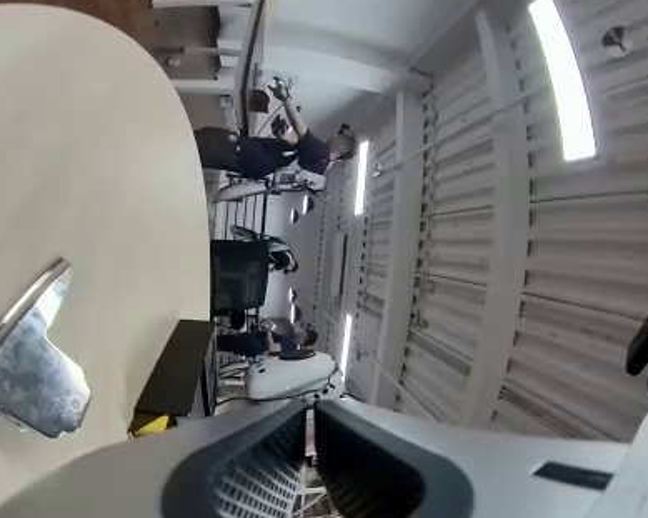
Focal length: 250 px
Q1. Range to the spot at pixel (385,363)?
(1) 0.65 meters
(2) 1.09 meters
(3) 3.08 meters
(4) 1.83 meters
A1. 3

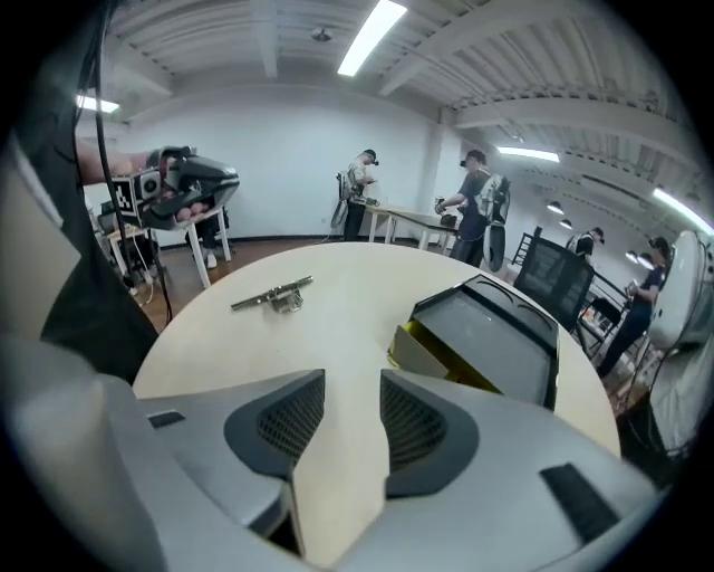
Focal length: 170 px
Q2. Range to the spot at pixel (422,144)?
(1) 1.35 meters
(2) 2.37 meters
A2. 2

